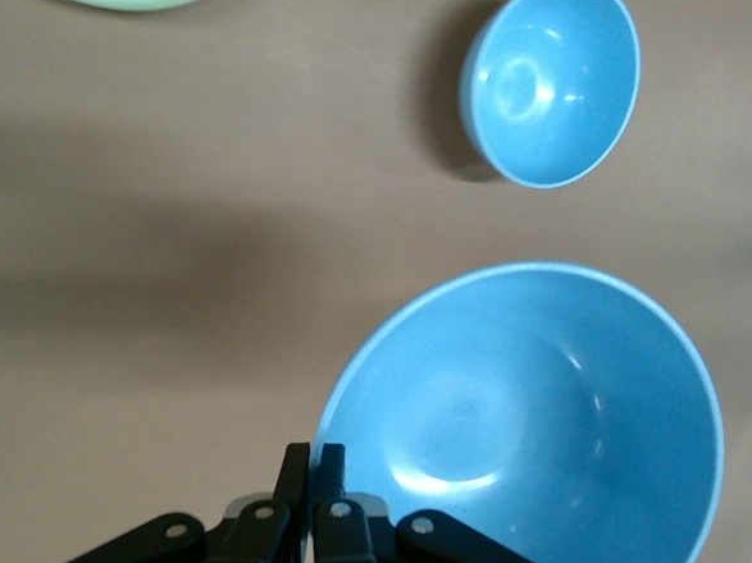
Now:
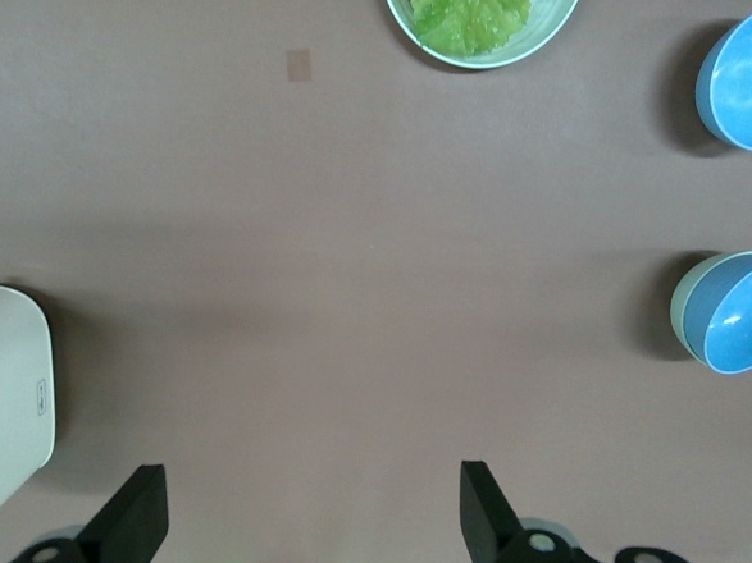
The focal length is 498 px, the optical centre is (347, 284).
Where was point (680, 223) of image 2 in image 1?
[442, 265]
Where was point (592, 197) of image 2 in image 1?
[326, 230]
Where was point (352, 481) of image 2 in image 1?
out of view
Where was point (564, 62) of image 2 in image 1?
[276, 18]
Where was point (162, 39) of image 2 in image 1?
out of view
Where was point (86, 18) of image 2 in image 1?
out of view
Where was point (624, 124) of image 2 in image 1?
[369, 127]
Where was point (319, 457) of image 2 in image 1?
out of view
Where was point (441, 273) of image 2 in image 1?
[95, 342]
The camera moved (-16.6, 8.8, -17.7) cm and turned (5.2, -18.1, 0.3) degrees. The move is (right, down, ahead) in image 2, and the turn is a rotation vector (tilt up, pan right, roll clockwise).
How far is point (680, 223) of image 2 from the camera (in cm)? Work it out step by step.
In image 1: (442, 265)
Lens distortion: small
Corrected for the turn = (442, 265) rotated by (-5.2, 18.1, -0.3) degrees = (622, 310)
Parallax in y = 310 - 223 = 87 px
Pixels from centre = 310 - 284 = 26 px
Depth = (focal length * move down - pixels from centre * move ahead) / parallax = (498 * 8.8 - 26 * (-17.7)) / 87 = (4382.4 - (-460.2)) / 87 = 4842.6 / 87 = 55.7 cm
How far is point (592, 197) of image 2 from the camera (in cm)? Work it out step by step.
In image 1: (326, 230)
Lens distortion: small
Corrected for the turn = (326, 230) rotated by (-5.2, 18.1, -0.3) degrees = (486, 274)
Parallax in x = 486 - 592 = -106 px
Pixels from centre = 486 - 347 = 139 px
Depth = (focal length * move right - pixels from centre * move ahead) / parallax = (498 * (-16.6) - 139 * (-17.7)) / (-106) = (-8266.8 - (-2460.3)) / (-106) = -5806.5 / (-106) = 54.8 cm
